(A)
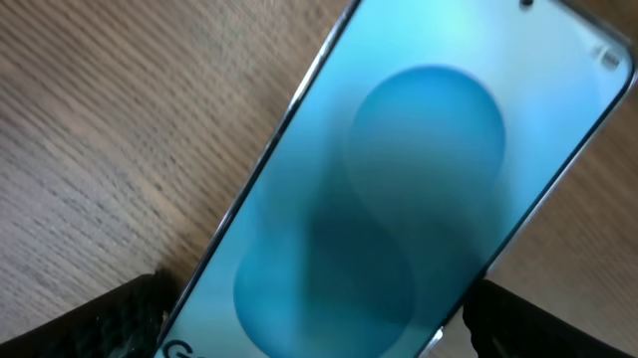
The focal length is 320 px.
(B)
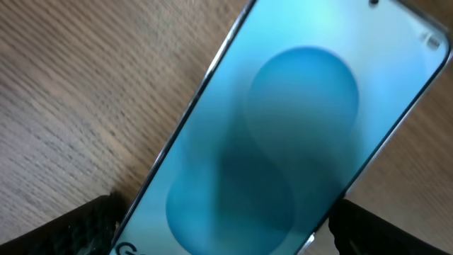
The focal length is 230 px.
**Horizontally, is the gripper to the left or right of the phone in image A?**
left

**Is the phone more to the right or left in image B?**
right

